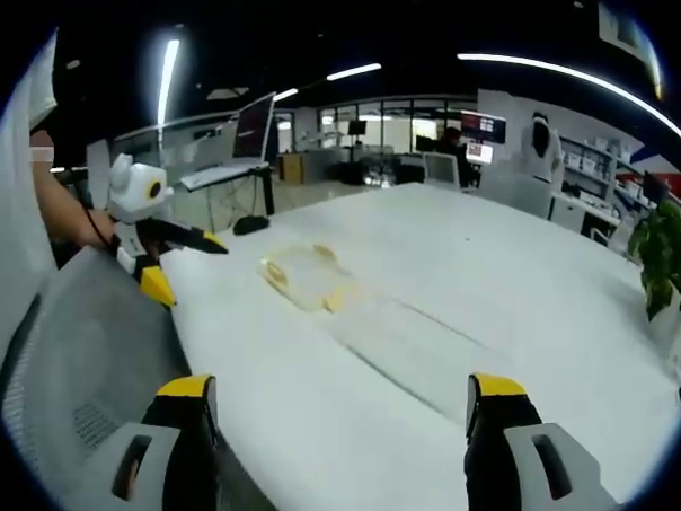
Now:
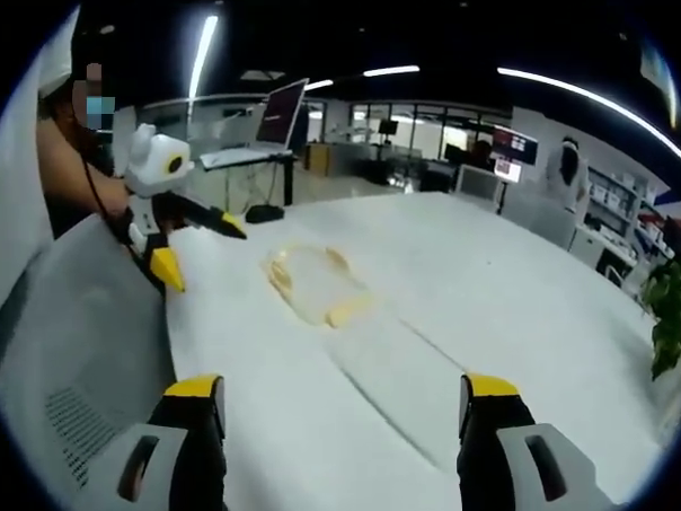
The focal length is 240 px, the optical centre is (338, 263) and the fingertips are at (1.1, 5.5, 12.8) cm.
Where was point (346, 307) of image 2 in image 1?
[340, 294]
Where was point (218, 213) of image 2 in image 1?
[199, 233]
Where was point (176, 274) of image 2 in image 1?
[167, 290]
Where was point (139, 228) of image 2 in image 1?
[127, 251]
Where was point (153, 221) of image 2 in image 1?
[140, 244]
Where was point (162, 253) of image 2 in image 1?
[152, 271]
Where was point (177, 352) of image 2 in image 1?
[189, 354]
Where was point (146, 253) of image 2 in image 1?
[135, 273]
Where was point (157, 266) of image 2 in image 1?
[147, 284]
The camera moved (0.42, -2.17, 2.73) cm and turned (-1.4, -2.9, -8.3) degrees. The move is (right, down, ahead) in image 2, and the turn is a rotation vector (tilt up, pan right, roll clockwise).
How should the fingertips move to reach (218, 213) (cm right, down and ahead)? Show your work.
Match in image 1: (199, 233)
Lens distortion: too large to triangulate
Estimated depth ~ 27.8 cm
Right of the camera ~ -15.5 cm
Down from the camera ~ -6.5 cm
From the fingertips = (right, down, depth) - fingertips = (-15.5, -6.5, 27.8) - (1.1, 5.5, 12.8) = (-16.6, -12.0, 15.0) cm
Would the fingertips close on that exact spot? no
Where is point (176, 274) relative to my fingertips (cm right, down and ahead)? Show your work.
Match in image 1: (167, 290)
Lens distortion: too large to triangulate
Estimated depth ~ 19.9 cm
Right of the camera ~ -16.0 cm
Down from the camera ~ 1.1 cm
From the fingertips = (right, down, depth) - fingertips = (-16.0, 1.1, 19.9) - (1.1, 5.5, 12.8) = (-17.1, -4.4, 7.1) cm
Would the fingertips close on that exact spot? no
